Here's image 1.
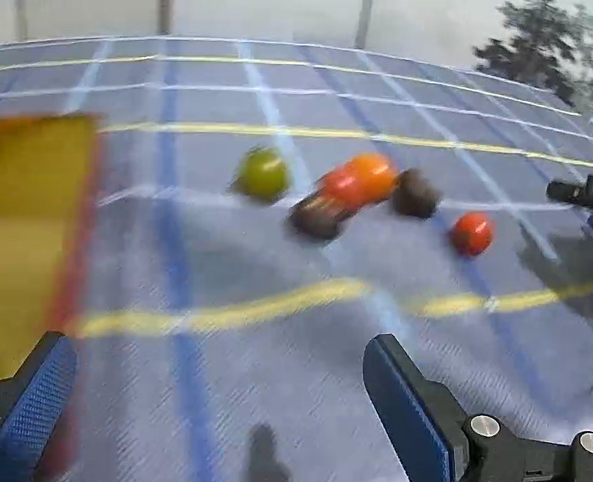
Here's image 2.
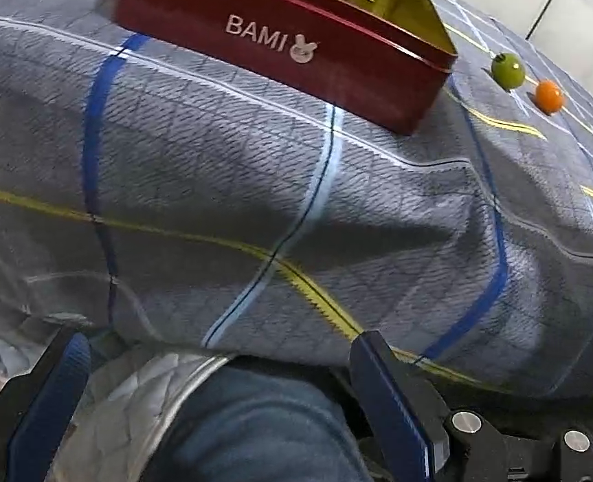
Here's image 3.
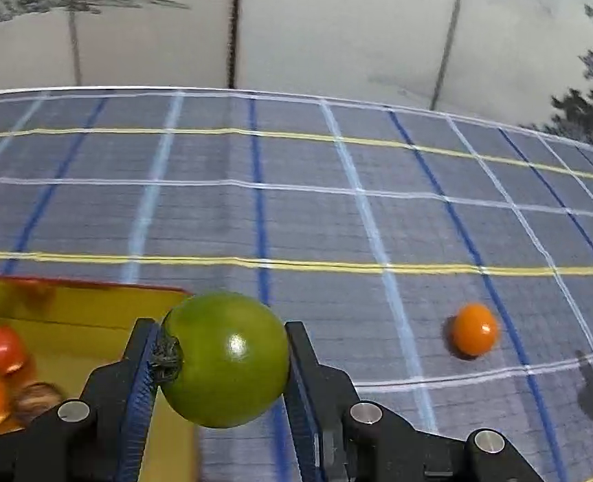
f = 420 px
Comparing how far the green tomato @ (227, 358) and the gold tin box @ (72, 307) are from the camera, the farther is the gold tin box.
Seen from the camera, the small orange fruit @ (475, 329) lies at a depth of 0.29m.
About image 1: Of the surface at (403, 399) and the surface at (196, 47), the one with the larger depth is the surface at (196, 47).
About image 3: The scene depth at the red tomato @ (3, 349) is 0.21m.
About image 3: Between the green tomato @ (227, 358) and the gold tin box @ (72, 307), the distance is 0.20m.
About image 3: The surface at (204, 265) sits 0.33m from the camera.
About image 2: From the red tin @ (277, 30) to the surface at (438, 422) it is 0.17m.
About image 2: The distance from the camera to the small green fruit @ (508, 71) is 0.35m.
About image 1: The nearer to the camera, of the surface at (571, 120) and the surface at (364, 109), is the surface at (364, 109).
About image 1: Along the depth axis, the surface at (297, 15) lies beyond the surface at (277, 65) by 0.38m.
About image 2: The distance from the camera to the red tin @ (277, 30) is 0.18m.
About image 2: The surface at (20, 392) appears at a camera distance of 0.07m.
